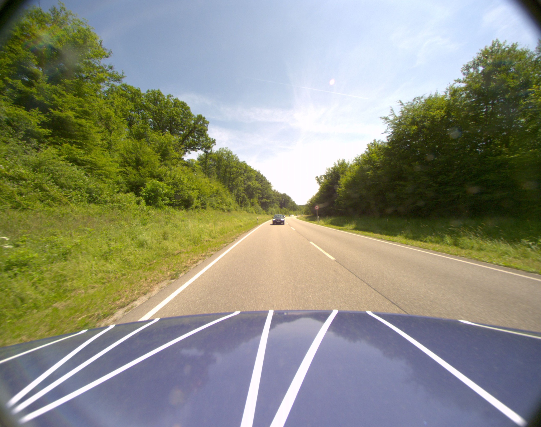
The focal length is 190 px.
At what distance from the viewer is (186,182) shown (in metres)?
21.2

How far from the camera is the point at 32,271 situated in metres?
4.59

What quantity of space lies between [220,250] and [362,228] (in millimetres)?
13930

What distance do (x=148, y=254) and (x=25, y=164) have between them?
7.15 meters

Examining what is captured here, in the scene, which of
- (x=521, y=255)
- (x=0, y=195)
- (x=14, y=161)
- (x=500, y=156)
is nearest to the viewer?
(x=521, y=255)

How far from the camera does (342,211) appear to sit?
121 ft

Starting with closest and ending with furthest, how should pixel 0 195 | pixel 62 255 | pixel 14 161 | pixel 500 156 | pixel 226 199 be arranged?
pixel 62 255 → pixel 0 195 → pixel 14 161 → pixel 500 156 → pixel 226 199

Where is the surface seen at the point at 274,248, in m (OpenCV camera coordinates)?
(0.16, 1.57, 9.14)

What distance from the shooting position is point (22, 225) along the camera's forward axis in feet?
21.5

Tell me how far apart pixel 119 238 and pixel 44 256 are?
2589mm

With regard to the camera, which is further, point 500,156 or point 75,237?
point 500,156

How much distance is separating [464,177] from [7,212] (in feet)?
75.7

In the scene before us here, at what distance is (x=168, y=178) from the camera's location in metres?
18.7

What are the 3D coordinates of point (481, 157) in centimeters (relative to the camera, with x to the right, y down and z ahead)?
(1313, -361, 1190)

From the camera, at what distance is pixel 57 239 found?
21.3ft

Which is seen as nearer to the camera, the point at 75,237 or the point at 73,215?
the point at 75,237

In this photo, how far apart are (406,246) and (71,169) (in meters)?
18.1

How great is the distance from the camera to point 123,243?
311 inches

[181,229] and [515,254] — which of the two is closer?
[515,254]

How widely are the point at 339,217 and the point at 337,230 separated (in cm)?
1561

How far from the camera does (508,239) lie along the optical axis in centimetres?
823

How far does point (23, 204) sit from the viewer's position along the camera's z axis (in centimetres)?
759

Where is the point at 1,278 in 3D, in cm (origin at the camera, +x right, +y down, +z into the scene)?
(-582, 134, 409)
